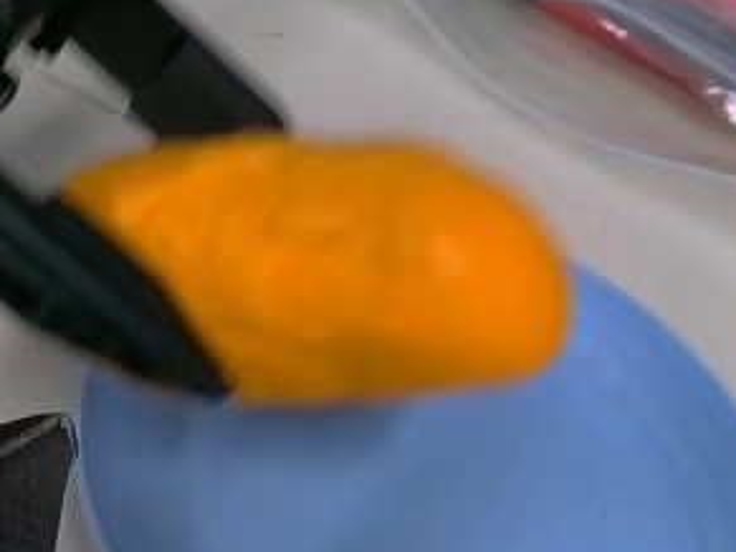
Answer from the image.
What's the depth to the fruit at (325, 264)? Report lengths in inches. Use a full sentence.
The distance between the camera and the fruit at (325, 264) comes out to 7.5 inches.
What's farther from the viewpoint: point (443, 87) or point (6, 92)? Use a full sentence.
Looking at point (443, 87) and point (6, 92), the one further back is point (443, 87).
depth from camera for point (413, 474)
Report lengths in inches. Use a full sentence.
The range from the camera to point (413, 474) is 10.8 inches.
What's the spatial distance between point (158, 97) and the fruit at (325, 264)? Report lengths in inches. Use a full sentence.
The distance of point (158, 97) from the fruit at (325, 264) is about 3.6 inches.
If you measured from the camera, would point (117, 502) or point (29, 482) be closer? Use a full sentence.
Comparing how far point (117, 502) and point (29, 482) are from the camera, the nearer is point (29, 482).
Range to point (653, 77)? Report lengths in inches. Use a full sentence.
The photo places point (653, 77) at a depth of 17.5 inches.
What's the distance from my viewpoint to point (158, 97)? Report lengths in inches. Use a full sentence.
In this image, the depth of point (158, 97) is roughly 10.1 inches.
